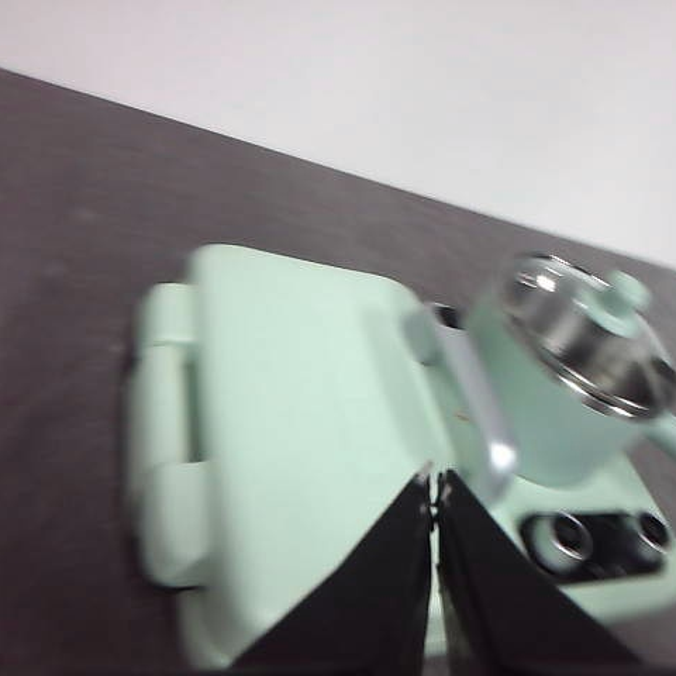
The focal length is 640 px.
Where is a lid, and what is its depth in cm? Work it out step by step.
Location: (582, 323)
Endpoints: (525, 256), (671, 402)
Size in pixels = sqrt((671 - 525)**2 + (402 - 256)**2) = 206 px
Actual size ~ 14.5 cm
Depth = focal length * actual size / size in pixels = 640 * 14.5 / 206 = 45.0 cm
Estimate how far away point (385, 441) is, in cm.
35.4
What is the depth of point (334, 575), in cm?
8.4
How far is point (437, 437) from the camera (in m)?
0.38
